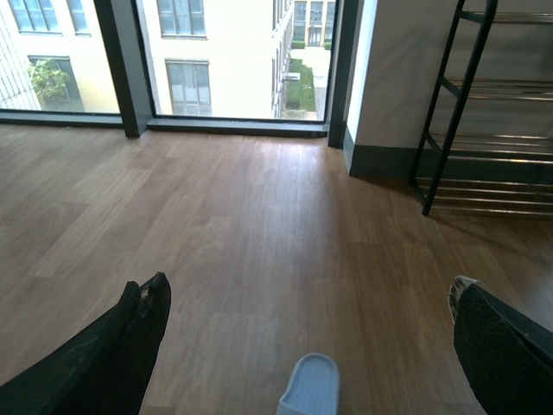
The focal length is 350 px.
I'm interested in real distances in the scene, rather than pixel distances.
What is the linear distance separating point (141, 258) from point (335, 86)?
0.927m

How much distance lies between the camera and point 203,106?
1.606 metres

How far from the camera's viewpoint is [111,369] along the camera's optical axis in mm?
70

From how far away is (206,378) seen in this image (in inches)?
22.88

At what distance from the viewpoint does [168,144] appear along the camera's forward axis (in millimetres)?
1423

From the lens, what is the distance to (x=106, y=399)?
0.069 metres

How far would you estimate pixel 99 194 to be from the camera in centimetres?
106.6

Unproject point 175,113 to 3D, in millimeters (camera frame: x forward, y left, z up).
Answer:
(1628, 474, 467)

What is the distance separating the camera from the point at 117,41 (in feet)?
4.313

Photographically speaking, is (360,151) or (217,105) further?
(217,105)

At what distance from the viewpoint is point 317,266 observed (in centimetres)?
80.4

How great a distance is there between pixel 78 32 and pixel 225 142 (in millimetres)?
806

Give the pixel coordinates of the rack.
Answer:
[484, 155]

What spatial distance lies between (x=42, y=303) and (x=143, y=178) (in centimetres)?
55.3

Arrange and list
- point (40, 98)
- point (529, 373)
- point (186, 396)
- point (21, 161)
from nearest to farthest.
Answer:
1. point (529, 373)
2. point (186, 396)
3. point (21, 161)
4. point (40, 98)

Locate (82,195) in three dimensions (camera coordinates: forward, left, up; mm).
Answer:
(1059, 598, 51)

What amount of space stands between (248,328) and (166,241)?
0.341 m

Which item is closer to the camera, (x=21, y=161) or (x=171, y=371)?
(x=171, y=371)
